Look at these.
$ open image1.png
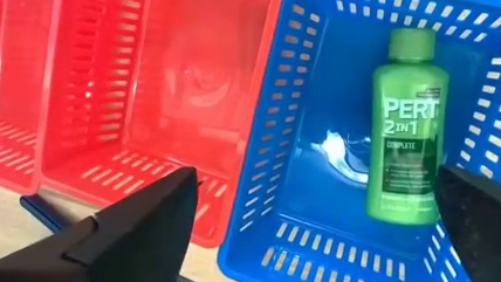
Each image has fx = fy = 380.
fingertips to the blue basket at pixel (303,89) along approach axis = 116 mm
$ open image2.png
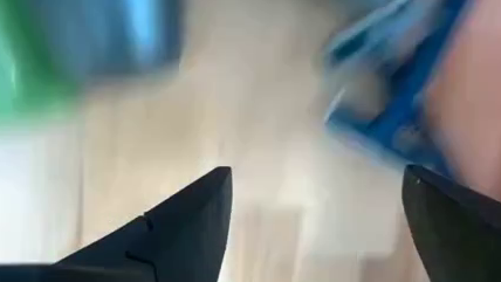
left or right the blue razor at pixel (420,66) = right
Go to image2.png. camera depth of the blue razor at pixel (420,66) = 150 mm
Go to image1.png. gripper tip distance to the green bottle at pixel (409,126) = 92 mm
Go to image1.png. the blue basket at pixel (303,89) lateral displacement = left: 3 mm
